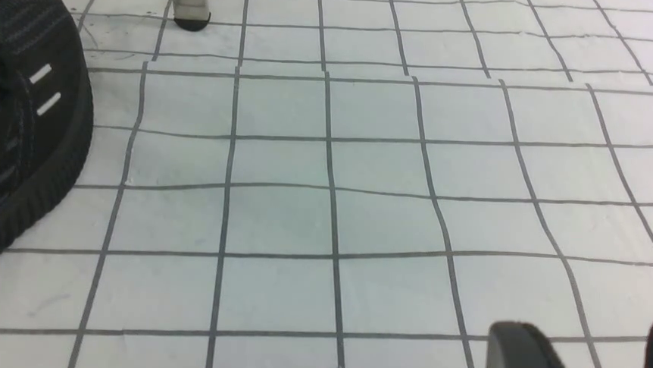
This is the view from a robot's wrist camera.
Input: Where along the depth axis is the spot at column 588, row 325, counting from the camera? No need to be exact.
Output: 0.32 m
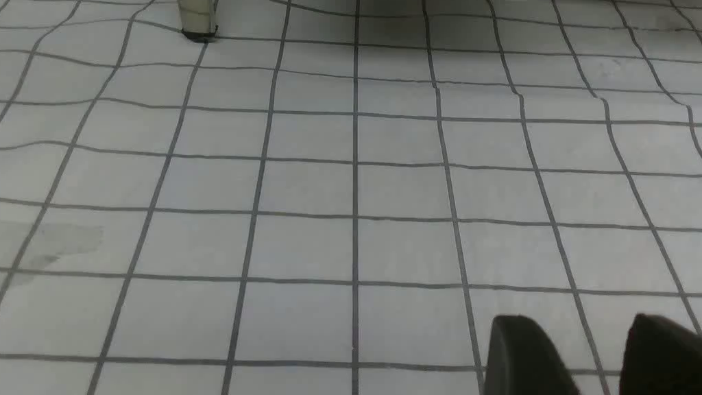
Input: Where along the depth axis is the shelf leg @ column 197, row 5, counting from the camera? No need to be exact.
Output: 0.41 m
